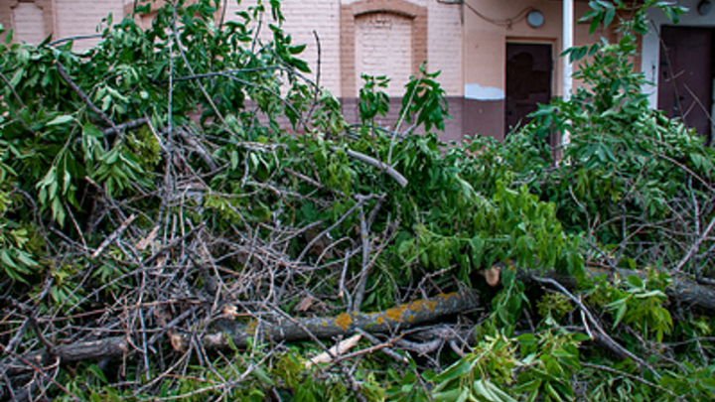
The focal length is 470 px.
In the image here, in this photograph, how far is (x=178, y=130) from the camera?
2885mm

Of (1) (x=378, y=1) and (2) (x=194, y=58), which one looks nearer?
(2) (x=194, y=58)

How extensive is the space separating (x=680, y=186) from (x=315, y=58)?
5988 mm

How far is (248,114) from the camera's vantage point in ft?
11.2

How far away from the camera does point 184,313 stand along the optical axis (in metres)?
2.38

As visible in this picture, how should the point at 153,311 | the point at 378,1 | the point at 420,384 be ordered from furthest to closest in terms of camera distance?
the point at 378,1
the point at 153,311
the point at 420,384

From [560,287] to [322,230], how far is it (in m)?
1.43

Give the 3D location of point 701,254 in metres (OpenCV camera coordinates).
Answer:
(2.17, 0.34, 2.95)

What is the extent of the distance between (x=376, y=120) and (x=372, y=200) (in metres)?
5.39

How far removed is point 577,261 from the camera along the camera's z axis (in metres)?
2.35

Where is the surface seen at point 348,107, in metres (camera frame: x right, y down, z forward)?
(-0.16, -1.61, 8.08)

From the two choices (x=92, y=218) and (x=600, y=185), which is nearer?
(x=92, y=218)

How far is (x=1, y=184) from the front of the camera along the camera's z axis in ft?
7.66

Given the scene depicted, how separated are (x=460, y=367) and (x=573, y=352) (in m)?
0.59

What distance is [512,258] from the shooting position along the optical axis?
2.74 m

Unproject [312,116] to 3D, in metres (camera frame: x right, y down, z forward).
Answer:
(-0.31, -0.58, 3.22)

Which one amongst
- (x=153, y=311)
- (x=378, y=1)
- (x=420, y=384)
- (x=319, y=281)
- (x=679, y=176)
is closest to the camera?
(x=420, y=384)

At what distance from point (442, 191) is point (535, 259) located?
0.66 metres

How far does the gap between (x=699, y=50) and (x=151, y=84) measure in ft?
34.1

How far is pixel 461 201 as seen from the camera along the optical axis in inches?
111

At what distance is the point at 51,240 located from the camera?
262 centimetres

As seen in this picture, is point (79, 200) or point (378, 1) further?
point (378, 1)

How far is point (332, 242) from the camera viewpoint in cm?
295
